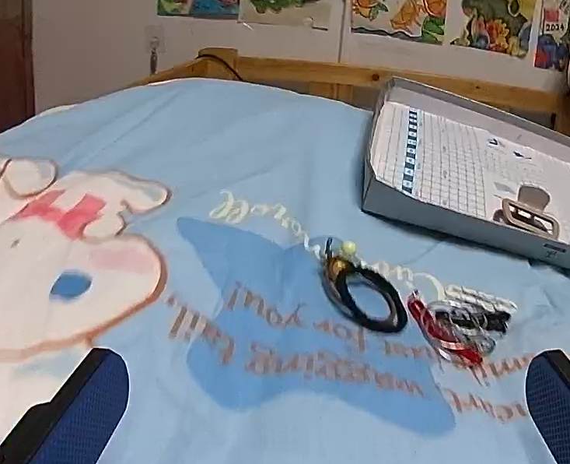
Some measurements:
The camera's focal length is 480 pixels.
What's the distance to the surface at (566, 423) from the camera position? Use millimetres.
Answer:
About 82 mm.
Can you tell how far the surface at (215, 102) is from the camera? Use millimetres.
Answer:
About 518 mm.
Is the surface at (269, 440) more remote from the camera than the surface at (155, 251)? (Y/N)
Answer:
N.
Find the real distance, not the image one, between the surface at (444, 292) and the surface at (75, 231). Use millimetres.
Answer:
About 274 mm.
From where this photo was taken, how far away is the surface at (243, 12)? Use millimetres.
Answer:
About 1240 mm.
